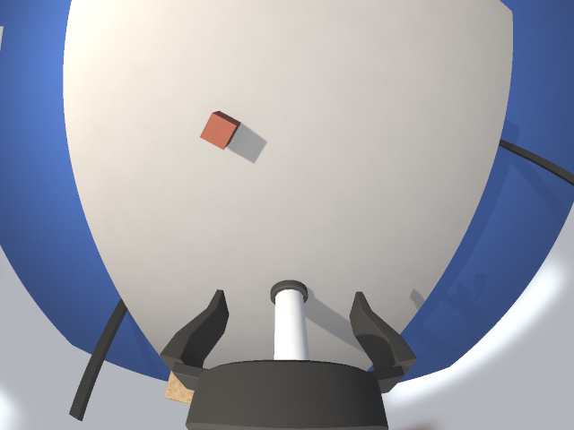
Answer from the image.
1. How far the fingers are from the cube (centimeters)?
around 26.4 cm
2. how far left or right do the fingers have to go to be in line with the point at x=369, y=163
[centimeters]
13.7 cm right
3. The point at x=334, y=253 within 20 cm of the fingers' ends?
no
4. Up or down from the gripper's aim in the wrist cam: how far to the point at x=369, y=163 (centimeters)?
2.8 cm up
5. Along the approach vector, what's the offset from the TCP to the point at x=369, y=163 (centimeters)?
around 28.5 cm
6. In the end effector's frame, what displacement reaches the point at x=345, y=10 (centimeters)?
8.5 cm right / 29.1 cm up / 26.2 cm forward
